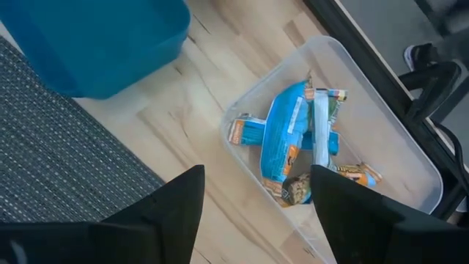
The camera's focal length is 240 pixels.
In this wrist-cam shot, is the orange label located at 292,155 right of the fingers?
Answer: yes
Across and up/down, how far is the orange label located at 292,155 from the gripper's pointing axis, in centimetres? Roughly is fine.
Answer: It's 4 centimeters right and 4 centimeters down in the gripper's frame.
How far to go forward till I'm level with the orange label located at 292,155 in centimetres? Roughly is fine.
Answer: It's 11 centimeters.
